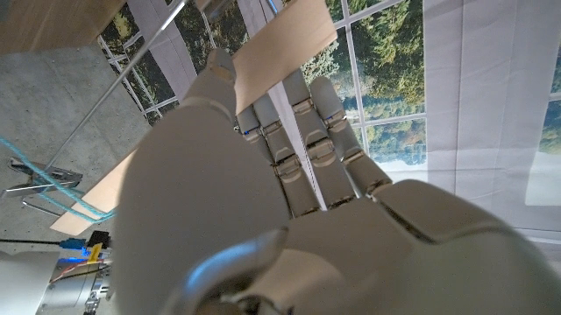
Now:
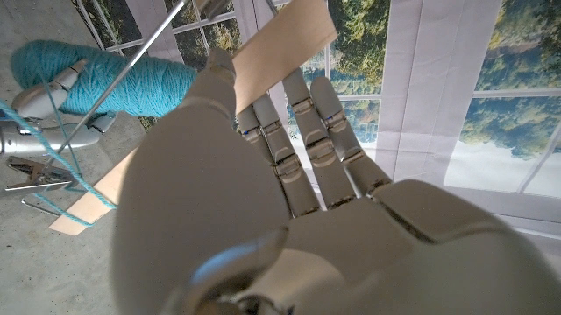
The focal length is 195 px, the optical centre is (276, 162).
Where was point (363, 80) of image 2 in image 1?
[401, 101]
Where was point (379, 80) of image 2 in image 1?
[422, 99]
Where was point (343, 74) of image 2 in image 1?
[377, 99]
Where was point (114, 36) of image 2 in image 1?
[151, 98]
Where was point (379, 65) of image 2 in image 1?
[419, 83]
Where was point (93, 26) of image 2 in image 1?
[134, 92]
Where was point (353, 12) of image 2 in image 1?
[381, 37]
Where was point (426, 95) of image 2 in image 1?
[484, 107]
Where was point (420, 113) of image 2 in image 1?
[478, 126]
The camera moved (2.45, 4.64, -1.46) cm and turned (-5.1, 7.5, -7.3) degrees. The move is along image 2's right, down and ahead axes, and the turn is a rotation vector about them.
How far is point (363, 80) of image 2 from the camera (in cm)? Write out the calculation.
Same point in image 1: (401, 101)
Lens distortion: small, but non-square pixels can throw off triangulation
Depth by eye ≈ 43.2 cm
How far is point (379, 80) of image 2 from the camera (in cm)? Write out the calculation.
Same point in image 1: (422, 99)
Lens distortion: small, but non-square pixels can throw off triangulation
Depth by eye ≈ 41.9 cm
